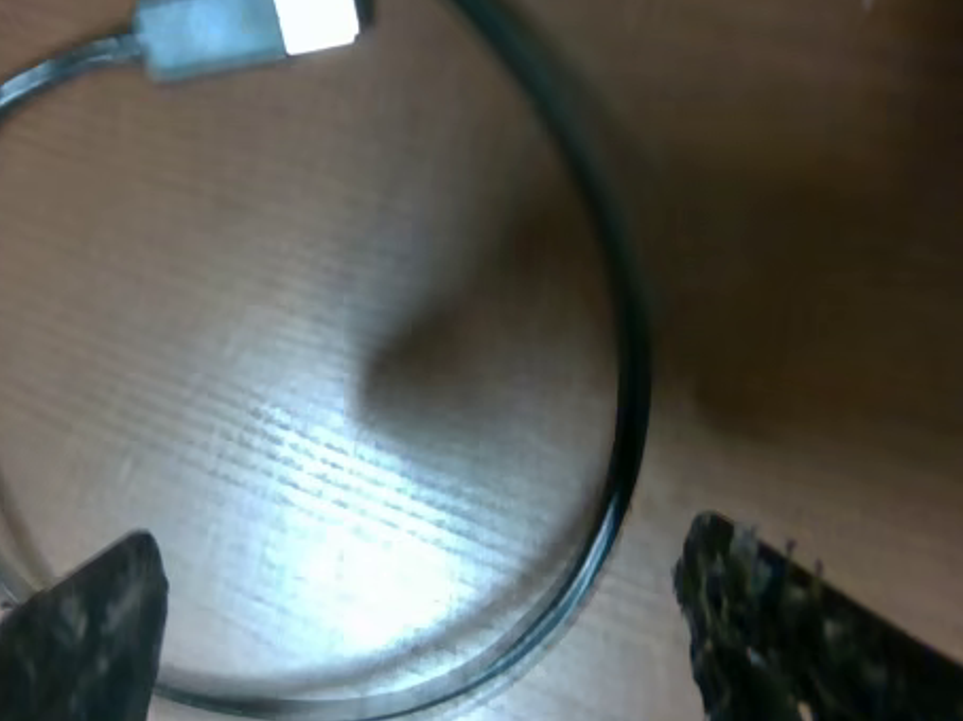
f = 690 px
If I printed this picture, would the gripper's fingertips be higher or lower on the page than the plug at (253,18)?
lower
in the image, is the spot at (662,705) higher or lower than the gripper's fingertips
lower
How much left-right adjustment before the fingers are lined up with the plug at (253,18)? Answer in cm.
3 centimetres left
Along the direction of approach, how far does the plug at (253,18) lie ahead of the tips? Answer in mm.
64 millimetres
